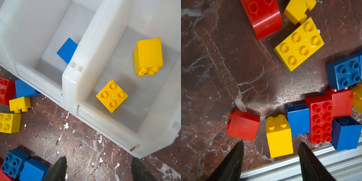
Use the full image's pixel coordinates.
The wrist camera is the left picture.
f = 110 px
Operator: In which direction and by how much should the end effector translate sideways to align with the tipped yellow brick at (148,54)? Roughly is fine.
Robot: right 3 inches
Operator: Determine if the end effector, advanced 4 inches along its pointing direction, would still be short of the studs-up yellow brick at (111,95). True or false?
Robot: false
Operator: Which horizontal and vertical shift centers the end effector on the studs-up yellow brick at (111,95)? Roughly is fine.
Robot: right 1 inch, up 1 inch
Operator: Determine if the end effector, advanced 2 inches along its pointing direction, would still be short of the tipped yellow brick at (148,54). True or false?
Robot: true
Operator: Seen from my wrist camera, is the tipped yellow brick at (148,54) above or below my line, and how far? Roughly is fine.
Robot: up 3 inches
